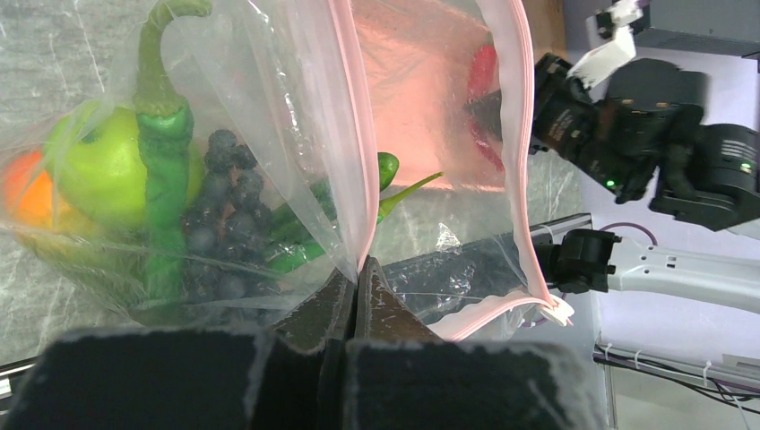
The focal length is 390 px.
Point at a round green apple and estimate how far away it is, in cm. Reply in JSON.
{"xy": [96, 167], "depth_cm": 23.7}
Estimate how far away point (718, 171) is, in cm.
30.4
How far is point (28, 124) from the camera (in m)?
0.272
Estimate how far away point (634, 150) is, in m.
0.320
